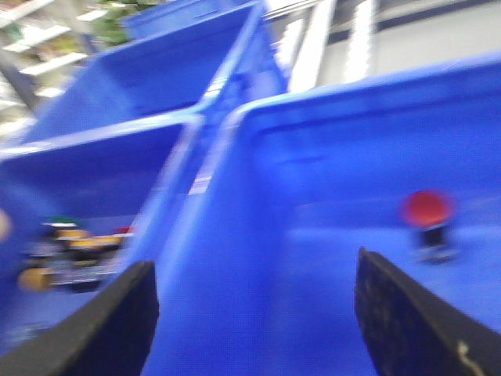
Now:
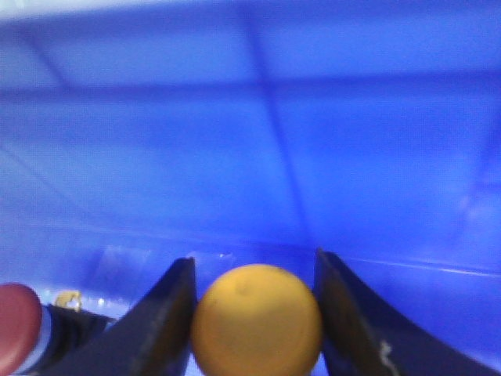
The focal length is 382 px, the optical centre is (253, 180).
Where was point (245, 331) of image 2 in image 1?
out of view
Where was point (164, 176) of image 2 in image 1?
[479, 138]
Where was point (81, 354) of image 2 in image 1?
on the gripper
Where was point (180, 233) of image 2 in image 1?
[465, 186]
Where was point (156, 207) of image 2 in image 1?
[457, 167]
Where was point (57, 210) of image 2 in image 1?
[379, 186]
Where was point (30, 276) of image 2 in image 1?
[372, 222]
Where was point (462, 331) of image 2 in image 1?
out of view
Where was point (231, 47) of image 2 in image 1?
out of view
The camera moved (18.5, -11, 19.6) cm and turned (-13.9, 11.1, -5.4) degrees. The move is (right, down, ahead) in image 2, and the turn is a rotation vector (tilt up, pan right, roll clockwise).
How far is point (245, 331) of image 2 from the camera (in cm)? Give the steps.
Same point in image 1: out of view, so can't triangulate
Estimated depth ≈ 9.0 cm
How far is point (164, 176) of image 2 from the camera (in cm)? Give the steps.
Same point in image 1: (479, 138)
Lens distortion: small
Corrected for the turn = (479, 138) rotated by (13.9, -11.1, 5.4) degrees = (403, 66)
Shift in x = 403 − 164 = 239 px
Pixels from centre = 403 − 253 = 150 px
Depth = (focal length × move right − pixels from centre × move ahead) / shift = (382 × 18.5 − 150 × 19.6) / 239 = (7067 − 2940) / 239 = 4127 / 239 = 17.3 cm
